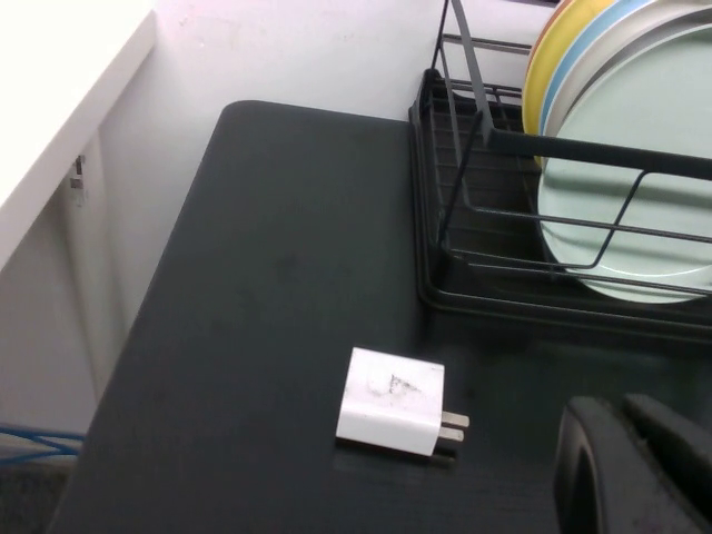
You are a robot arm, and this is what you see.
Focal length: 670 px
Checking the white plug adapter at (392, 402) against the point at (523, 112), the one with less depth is the white plug adapter at (392, 402).
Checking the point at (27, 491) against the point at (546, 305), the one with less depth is the point at (546, 305).
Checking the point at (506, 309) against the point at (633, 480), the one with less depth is the point at (633, 480).
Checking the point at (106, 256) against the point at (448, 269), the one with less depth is the point at (448, 269).
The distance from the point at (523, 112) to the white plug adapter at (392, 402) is 29.1 cm.
